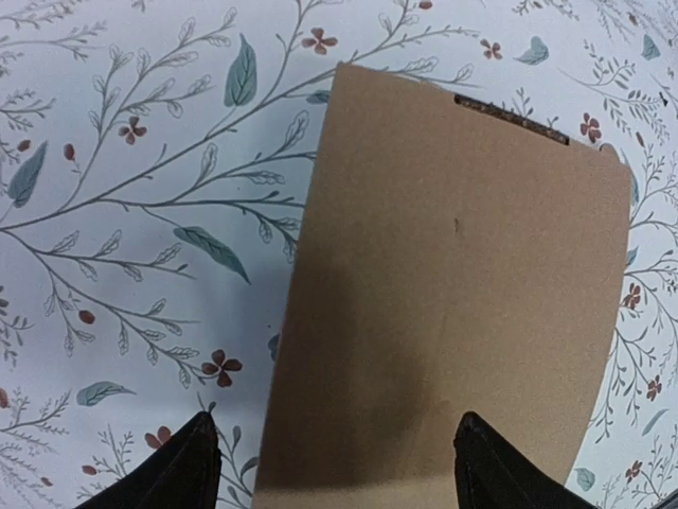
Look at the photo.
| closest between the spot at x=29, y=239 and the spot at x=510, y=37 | the spot at x=29, y=239 |
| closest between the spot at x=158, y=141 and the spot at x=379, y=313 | the spot at x=379, y=313 |
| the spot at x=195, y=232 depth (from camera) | 131 millimeters |
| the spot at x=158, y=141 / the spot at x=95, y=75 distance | 51 millimeters |
